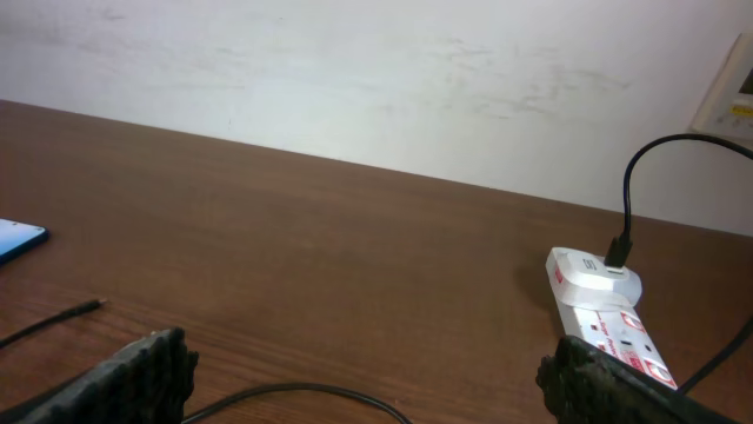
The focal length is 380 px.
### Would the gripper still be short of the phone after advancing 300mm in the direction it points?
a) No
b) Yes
a

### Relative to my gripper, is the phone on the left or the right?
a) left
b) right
a

